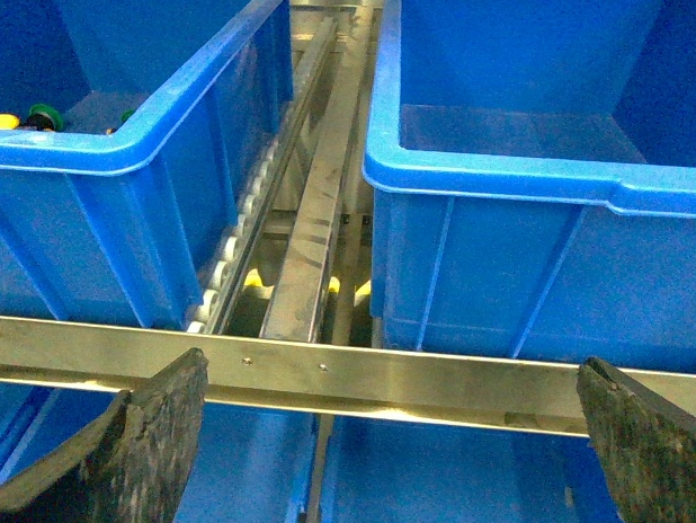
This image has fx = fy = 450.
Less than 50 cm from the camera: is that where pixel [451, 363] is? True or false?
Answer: true
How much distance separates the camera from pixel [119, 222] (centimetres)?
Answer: around 25.8 cm
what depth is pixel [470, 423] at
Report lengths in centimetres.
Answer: around 31.7 cm
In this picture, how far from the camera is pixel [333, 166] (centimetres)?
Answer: around 49.7 cm
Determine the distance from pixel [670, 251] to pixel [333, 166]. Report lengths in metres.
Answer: around 0.341 m
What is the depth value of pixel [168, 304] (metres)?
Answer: around 0.314 m
